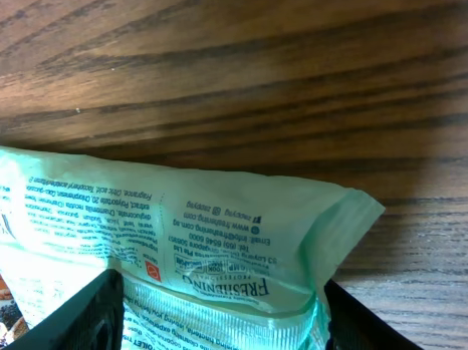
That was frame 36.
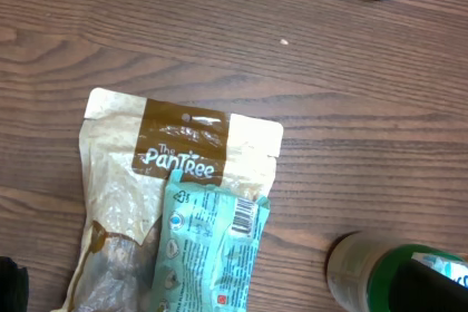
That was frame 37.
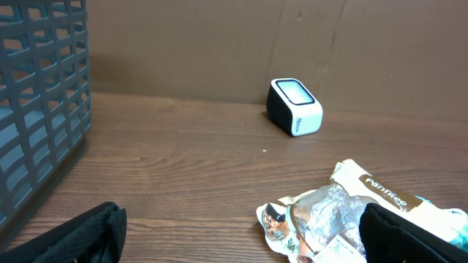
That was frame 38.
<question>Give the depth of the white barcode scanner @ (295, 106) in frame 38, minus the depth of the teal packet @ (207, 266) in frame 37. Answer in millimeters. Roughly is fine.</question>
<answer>256 millimetres.</answer>
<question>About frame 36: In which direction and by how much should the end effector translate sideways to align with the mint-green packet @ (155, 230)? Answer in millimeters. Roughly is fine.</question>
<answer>Left: 16 millimetres.</answer>
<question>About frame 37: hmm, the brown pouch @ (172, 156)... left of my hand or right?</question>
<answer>Left.</answer>
